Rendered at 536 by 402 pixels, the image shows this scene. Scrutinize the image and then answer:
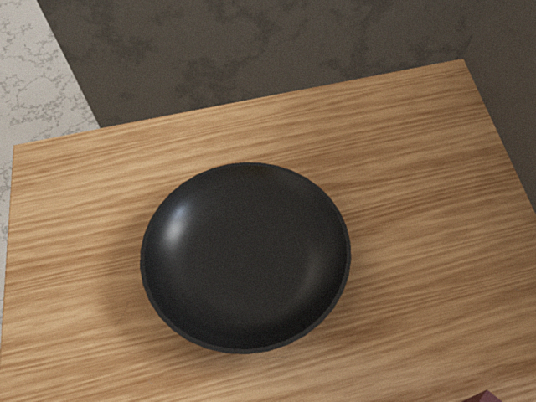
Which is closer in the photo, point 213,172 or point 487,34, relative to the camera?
point 213,172

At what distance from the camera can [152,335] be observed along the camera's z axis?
1.013 feet

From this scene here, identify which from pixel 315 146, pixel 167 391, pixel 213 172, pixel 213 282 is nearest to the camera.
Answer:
pixel 167 391

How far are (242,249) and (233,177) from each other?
56 mm

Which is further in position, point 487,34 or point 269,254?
point 487,34

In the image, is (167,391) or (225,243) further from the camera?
(225,243)

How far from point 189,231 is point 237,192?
47 millimetres

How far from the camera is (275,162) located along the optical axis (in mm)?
383

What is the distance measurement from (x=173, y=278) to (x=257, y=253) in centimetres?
6.2

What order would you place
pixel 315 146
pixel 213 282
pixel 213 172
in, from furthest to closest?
pixel 315 146, pixel 213 172, pixel 213 282

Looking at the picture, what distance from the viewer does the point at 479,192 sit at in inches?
14.30

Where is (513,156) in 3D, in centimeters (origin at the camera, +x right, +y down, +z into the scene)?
(19.9, -3.6, 37.4)

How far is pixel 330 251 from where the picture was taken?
32.3cm

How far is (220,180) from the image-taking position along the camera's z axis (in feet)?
1.152

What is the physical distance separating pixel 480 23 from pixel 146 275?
0.353 metres

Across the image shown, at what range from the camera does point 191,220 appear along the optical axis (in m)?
0.344

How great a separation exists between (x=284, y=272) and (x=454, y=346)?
0.121m

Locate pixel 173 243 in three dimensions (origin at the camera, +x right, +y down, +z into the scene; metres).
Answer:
(-0.068, 0.031, 0.333)

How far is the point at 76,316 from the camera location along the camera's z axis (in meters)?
0.317

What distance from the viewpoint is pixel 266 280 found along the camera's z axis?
0.324 meters

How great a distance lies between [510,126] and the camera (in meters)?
0.375

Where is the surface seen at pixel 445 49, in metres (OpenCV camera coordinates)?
(0.329, -0.279, 0.851)

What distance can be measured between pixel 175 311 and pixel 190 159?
0.450ft
